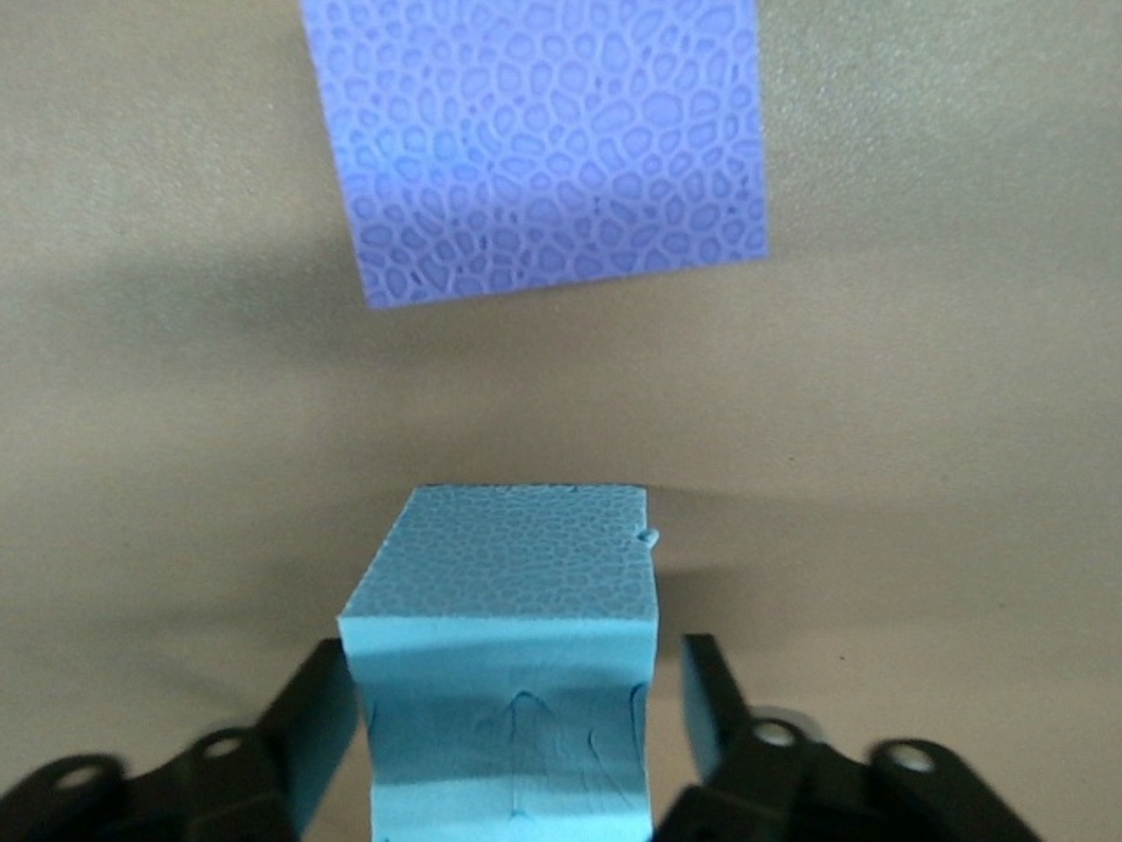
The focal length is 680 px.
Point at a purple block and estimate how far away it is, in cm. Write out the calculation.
Position in the image: (546, 141)
Edge pixels: (334, 154), (761, 133)
Size in the image = sqrt((761 - 334)**2 + (154 - 133)**2) = 428 px
Physical size ~ 8.1 cm
Distance = focal length * physical size / size in the image = 680 * 8.1 / 428 = 12.9 cm
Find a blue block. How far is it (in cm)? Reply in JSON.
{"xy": [500, 685], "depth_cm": 11.9}
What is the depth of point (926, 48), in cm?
13.0
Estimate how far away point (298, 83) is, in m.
0.139
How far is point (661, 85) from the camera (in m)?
0.123
